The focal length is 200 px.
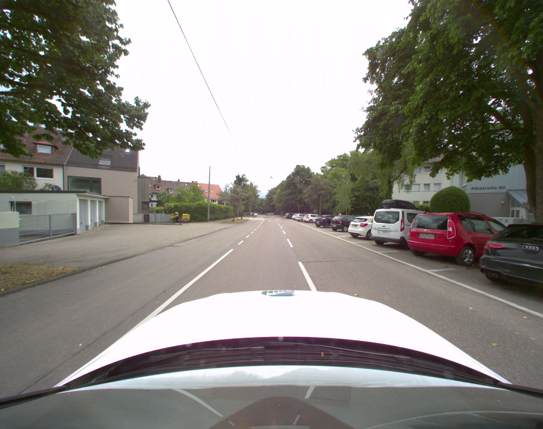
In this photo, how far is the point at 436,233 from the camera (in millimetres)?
6465

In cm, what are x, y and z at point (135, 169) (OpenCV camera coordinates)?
(-2007, -613, 2920)

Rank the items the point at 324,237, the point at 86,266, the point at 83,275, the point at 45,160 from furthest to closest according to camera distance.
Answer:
the point at 45,160, the point at 324,237, the point at 86,266, the point at 83,275

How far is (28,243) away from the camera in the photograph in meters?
8.70

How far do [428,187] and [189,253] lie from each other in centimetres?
3521

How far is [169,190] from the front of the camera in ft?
202

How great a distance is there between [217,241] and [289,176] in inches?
1852

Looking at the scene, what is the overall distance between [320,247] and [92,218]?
17977 millimetres

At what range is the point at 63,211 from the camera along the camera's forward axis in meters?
11.5

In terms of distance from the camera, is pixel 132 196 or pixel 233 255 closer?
pixel 233 255

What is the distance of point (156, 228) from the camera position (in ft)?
56.7

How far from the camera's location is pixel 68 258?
6.50 meters

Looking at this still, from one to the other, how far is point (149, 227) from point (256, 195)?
2375 inches

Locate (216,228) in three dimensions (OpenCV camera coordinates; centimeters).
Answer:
(-600, 151, 2063)

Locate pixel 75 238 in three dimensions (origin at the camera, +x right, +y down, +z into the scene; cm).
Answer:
(-1044, 129, 1063)

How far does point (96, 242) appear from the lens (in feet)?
32.5

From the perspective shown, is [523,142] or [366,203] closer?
[523,142]

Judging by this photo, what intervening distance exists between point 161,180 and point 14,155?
214 feet

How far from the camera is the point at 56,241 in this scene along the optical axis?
30.9ft

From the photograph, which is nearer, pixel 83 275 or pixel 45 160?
pixel 83 275

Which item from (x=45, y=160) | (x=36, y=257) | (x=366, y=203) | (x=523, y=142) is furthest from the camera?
(x=366, y=203)

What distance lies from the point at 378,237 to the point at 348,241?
5.85ft

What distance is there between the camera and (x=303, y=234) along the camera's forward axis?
1482cm
